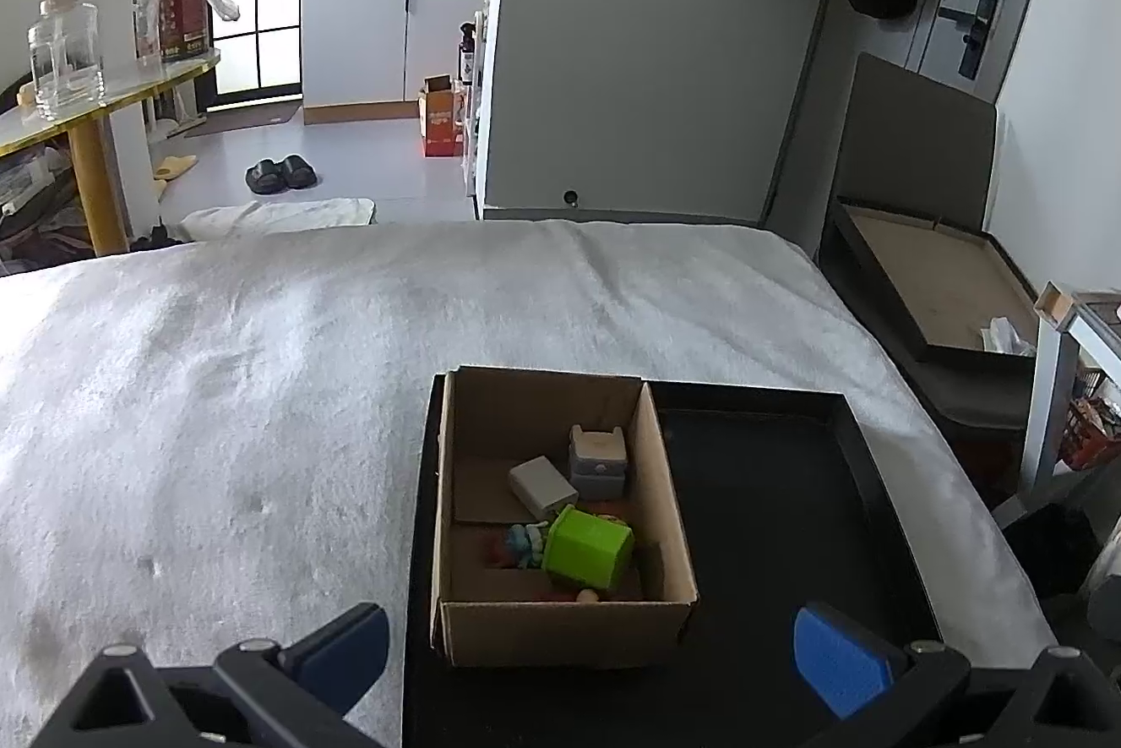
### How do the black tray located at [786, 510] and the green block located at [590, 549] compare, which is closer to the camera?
It looks like the green block is nearer.

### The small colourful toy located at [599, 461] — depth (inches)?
It's about 17 in away.

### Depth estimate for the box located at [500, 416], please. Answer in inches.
That's 18 in.

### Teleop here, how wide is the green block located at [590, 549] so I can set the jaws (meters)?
0.05 m, roughly.

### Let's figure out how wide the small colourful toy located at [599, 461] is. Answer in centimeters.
Roughly 4 cm.

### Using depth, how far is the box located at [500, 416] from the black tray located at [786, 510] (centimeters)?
I get 24 cm.

